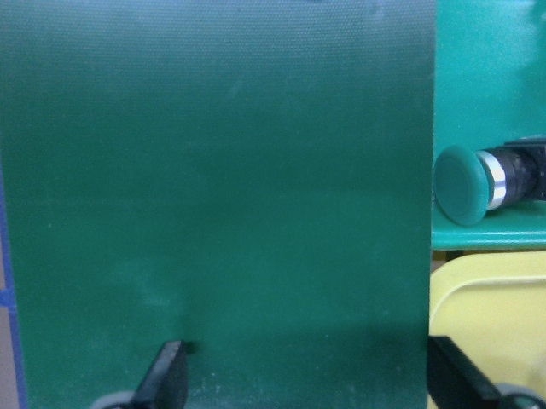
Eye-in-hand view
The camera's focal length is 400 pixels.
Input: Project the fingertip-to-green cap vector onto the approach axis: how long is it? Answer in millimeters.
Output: 31
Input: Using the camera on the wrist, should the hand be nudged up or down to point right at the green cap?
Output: up
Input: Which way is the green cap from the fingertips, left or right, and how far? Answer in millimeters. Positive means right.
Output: 75
